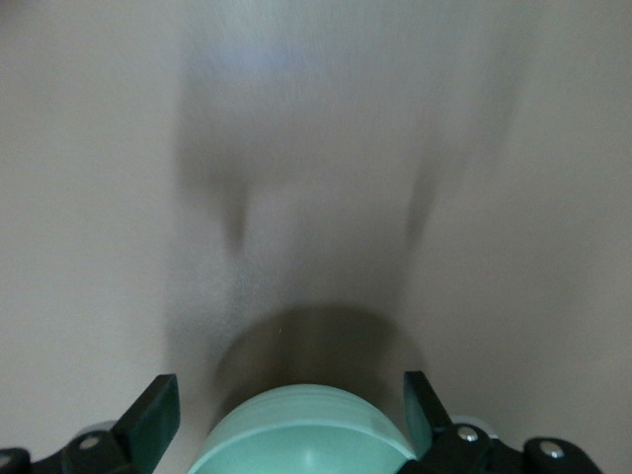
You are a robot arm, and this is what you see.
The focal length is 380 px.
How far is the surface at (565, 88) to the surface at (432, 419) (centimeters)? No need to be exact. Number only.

17

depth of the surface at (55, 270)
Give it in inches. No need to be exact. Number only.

8

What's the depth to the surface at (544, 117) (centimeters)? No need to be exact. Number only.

19

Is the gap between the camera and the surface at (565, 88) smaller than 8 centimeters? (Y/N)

N

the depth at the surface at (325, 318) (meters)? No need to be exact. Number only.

0.22

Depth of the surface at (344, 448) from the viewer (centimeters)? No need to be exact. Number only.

23

